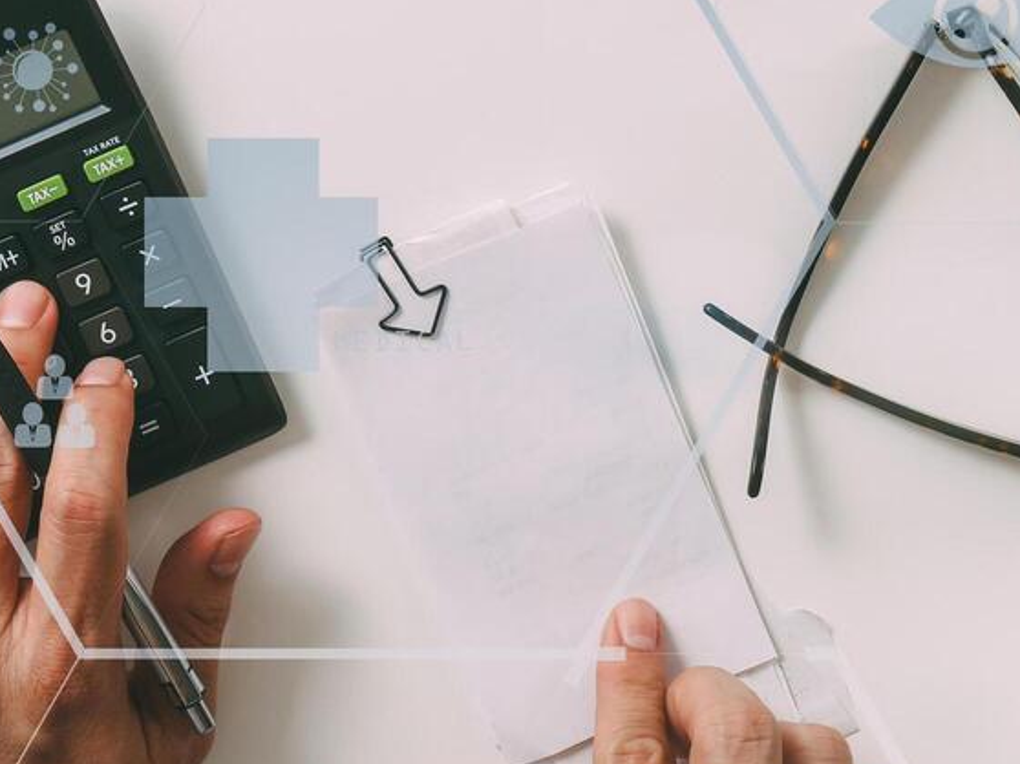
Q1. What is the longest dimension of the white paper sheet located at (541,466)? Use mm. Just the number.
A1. 143

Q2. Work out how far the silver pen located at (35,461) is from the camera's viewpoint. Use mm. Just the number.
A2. 484

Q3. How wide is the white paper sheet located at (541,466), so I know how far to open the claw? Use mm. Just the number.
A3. 82

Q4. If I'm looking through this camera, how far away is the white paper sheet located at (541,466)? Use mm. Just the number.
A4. 493

